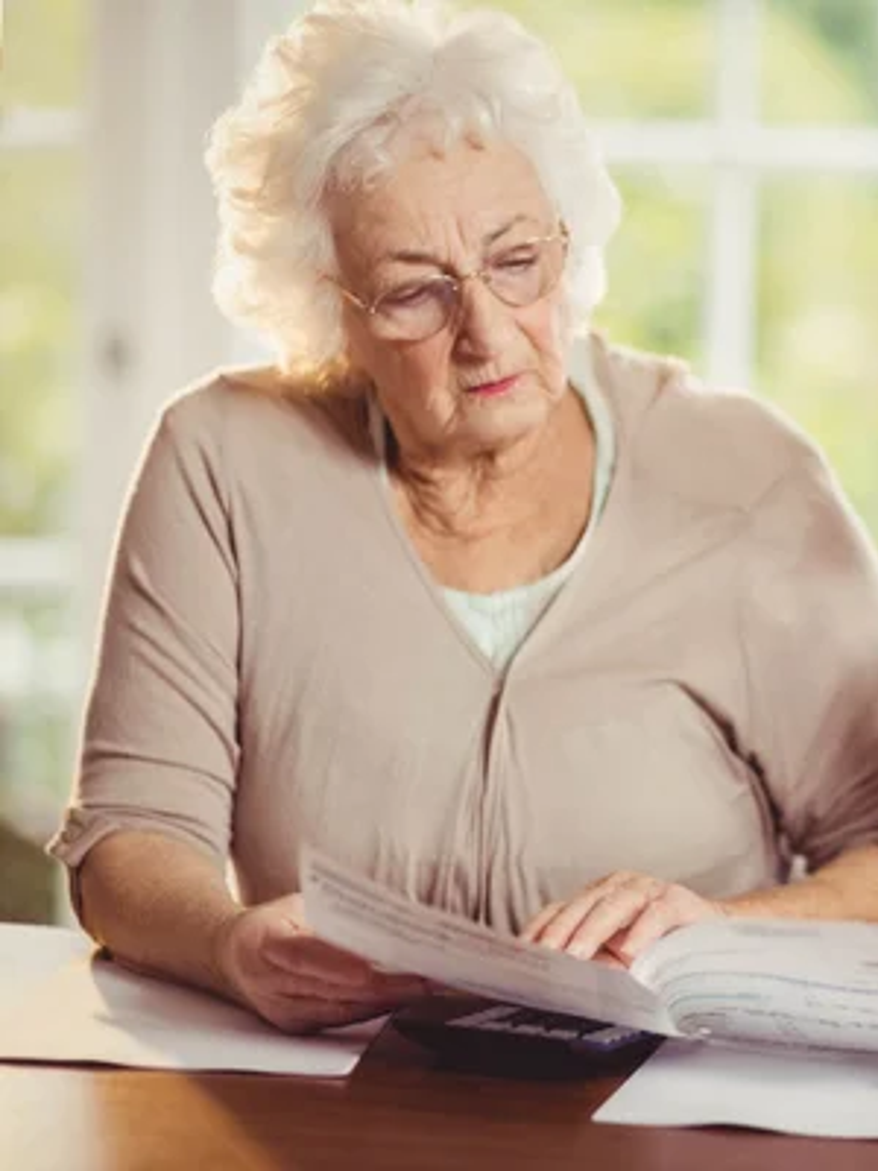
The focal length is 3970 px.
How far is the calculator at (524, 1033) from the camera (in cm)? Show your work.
Edges: (390, 1022), (649, 1053)
Actual span ~ 12.4 cm
Span in the image = sqrt((649 - 390)**2 + (1053 - 1022)**2) = 261 px
Depth = focal length * actual span / span in the image = 3970 * 12.4 / 261 = 188.6 cm
